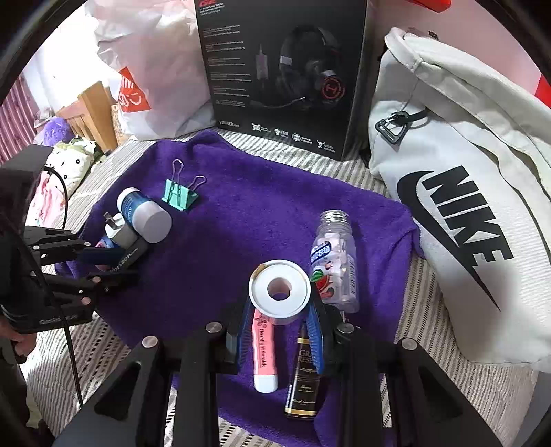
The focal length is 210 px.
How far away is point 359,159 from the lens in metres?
0.268

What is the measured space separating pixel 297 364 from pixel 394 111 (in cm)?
24.6

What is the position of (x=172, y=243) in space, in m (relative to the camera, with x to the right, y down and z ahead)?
(-0.108, 0.010, 0.193)

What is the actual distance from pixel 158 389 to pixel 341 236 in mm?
148

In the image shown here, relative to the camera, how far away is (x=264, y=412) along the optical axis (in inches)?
4.41

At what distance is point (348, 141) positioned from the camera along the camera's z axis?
0.238 metres

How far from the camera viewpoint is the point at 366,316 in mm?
147

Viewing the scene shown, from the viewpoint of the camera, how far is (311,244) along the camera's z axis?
18.9 centimetres

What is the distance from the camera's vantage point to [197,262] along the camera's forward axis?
0.599 feet

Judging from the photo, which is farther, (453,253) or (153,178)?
(153,178)

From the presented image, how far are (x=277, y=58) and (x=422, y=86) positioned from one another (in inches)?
6.05

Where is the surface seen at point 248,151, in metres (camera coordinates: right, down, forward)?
(-0.044, -0.113, 0.274)

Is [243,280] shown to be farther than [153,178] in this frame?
No

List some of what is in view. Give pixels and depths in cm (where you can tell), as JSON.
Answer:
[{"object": "black headset box", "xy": [282, 68], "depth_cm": 18.6}, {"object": "white Nike bag", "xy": [465, 192]}, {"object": "pink highlighter", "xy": [263, 347], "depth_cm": 13.4}, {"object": "white tape roll", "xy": [279, 292], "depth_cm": 10.6}, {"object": "dark miniature bottle", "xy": [304, 374], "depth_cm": 12.4}, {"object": "clear candy bottle", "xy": [332, 261]}]

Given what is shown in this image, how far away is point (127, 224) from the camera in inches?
7.13

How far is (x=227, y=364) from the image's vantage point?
0.065m

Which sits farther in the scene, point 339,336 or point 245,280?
point 245,280

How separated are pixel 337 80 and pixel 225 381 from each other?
294 millimetres
